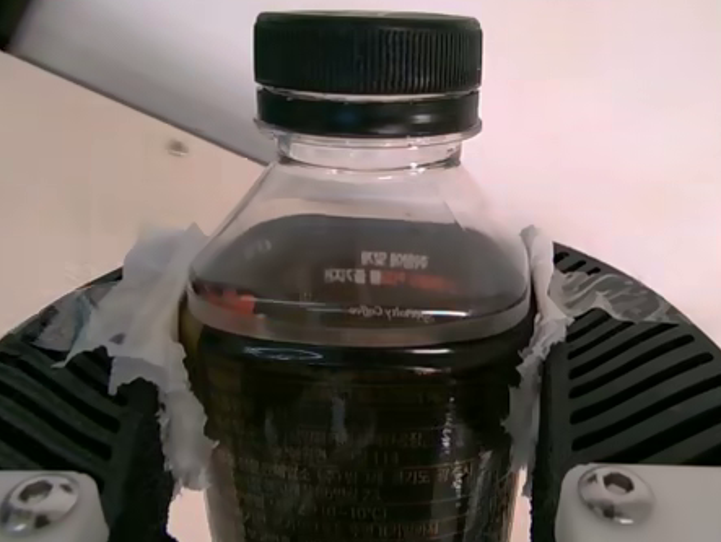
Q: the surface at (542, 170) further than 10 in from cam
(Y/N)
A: Y
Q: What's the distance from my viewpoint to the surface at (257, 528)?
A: 3.9 in
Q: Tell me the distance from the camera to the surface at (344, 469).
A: 3.6 in
